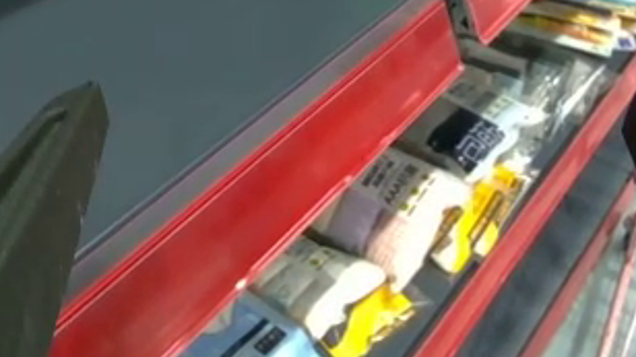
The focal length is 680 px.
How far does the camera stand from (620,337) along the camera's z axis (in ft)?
3.935

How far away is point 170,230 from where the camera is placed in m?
0.223

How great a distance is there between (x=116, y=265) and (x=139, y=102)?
74 millimetres

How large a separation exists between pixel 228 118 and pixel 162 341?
0.262ft

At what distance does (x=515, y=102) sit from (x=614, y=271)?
0.722 m

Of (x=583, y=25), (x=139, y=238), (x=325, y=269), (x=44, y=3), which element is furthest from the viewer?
(x=583, y=25)

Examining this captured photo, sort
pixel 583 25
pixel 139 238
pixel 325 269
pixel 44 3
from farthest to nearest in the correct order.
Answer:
1. pixel 583 25
2. pixel 325 269
3. pixel 44 3
4. pixel 139 238

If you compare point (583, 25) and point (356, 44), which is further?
point (583, 25)

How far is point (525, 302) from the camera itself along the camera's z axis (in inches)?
45.74

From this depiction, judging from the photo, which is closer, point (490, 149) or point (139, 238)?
point (139, 238)

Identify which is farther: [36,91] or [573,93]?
[573,93]

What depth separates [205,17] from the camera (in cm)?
30.0

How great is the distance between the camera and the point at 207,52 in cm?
28.0

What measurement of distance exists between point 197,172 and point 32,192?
5.13 inches

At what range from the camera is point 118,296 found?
0.214m

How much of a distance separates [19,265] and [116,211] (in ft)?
0.420

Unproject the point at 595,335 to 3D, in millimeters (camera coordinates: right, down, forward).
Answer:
(496, 280, 1240)

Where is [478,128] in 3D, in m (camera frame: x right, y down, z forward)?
(0.163, -0.051, 0.700)

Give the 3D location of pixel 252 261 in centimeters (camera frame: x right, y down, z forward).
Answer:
(-2.4, 3.0, 25.2)

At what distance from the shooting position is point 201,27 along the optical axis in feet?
0.966

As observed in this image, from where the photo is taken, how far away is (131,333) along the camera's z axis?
22.0 centimetres

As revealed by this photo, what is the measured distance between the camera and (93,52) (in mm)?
287

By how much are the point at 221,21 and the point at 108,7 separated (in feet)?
0.189
